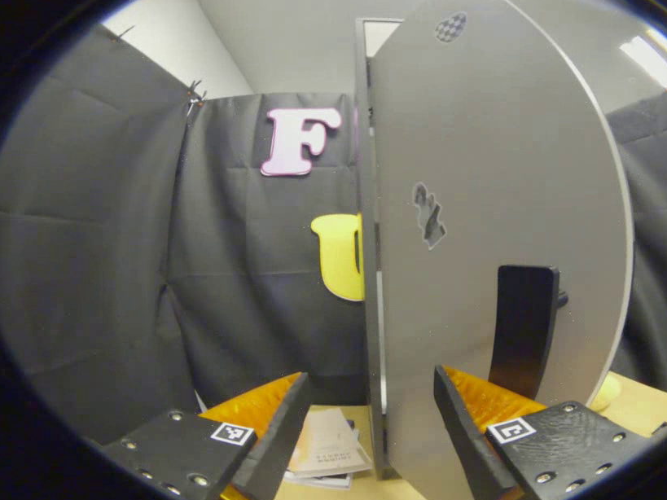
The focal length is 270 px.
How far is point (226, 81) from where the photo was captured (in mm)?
1764

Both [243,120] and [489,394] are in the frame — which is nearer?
[489,394]

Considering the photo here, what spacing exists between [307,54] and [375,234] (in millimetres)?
2712

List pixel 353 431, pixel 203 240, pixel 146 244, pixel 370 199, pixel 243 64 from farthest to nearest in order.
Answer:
pixel 243 64 → pixel 203 240 → pixel 146 244 → pixel 353 431 → pixel 370 199

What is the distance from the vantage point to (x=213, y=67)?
1502 mm

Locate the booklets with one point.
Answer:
(329, 454)

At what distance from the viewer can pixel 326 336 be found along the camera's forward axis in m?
0.875

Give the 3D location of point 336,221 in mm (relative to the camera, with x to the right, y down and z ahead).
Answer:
(11, -113, 915)

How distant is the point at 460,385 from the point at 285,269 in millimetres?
809

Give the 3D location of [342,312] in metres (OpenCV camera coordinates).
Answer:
(0.028, 0.248, 0.890)

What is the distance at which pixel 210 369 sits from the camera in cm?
78.0

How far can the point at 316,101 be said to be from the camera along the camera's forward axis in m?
0.982

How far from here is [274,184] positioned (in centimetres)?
91.3

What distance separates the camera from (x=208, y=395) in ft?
2.493

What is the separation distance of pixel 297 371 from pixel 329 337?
0.193 m

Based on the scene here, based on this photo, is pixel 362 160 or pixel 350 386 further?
pixel 350 386

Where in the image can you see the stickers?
[431, 214]

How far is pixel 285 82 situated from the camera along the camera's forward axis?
2.365m

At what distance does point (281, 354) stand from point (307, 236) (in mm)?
487
